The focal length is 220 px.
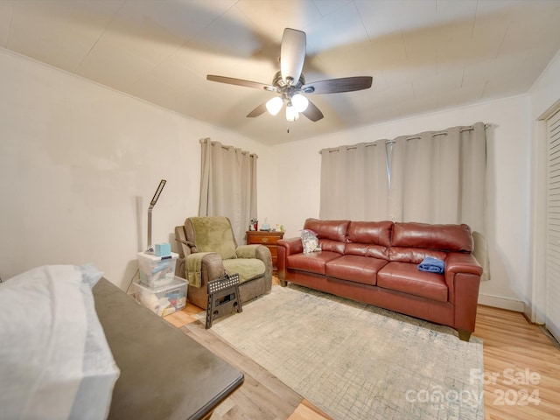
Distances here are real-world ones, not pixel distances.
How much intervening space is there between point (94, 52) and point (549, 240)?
15.3ft

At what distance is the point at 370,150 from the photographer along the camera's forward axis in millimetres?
3418

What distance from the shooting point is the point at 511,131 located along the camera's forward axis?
101 inches

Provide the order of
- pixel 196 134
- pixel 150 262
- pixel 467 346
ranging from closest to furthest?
1. pixel 467 346
2. pixel 150 262
3. pixel 196 134

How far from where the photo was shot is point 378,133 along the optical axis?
11.2 feet

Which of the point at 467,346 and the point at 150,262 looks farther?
the point at 150,262

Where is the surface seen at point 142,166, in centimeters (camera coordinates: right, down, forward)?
(-174, -55, 273)

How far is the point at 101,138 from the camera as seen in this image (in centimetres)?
240

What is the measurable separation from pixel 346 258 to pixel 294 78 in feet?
7.12

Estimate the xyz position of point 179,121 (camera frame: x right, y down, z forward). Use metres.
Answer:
(-1.43, -1.27, 3.09)

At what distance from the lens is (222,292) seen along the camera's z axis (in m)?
2.22

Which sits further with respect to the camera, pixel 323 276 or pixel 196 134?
pixel 196 134

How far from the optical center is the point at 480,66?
6.68 feet

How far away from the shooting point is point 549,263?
2.16 metres

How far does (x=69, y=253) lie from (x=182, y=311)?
1281mm

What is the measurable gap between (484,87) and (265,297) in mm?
3489

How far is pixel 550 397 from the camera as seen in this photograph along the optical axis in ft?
4.47

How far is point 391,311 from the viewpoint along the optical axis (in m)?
2.45

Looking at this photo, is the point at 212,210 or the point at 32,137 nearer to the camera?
the point at 32,137

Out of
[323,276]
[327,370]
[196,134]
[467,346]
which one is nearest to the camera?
[327,370]

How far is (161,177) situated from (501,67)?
3908 millimetres

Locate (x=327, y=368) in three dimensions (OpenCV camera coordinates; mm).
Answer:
(350, 1165, 1584)

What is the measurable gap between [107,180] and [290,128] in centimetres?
266
